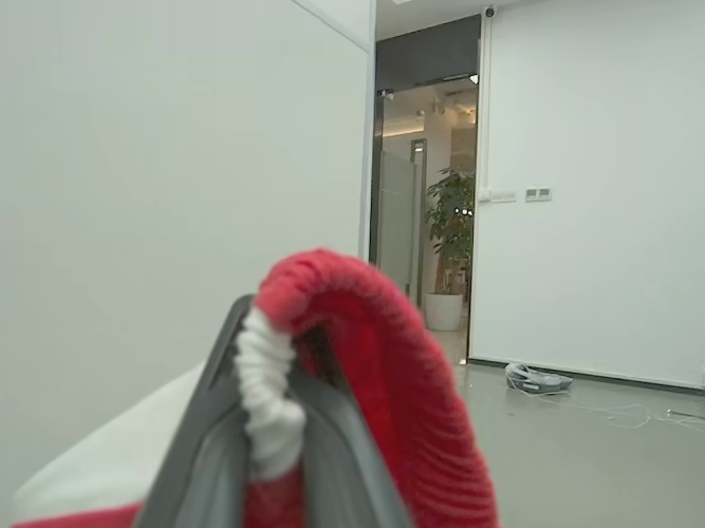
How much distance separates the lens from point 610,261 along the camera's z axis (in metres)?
3.313

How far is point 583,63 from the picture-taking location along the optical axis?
3430mm

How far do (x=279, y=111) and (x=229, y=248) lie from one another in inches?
10.91

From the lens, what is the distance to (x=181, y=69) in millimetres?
722

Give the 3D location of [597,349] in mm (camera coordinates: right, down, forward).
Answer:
(1430, 508, 3340)

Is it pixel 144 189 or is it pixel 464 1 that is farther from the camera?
pixel 464 1

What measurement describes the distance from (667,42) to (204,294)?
3.373 meters

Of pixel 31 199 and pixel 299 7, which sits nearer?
pixel 31 199

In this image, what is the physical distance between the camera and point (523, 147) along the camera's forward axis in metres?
3.605

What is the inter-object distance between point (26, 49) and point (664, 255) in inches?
132.40

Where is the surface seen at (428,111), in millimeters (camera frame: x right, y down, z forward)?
(566, -1173, 4190)

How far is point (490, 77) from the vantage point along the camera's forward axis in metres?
3.736

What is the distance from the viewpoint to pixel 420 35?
4073 millimetres

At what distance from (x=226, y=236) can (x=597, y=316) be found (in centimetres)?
302.5

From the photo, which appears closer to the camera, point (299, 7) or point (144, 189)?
point (144, 189)

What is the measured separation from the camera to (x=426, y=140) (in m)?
4.254

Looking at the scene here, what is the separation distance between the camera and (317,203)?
103.7cm
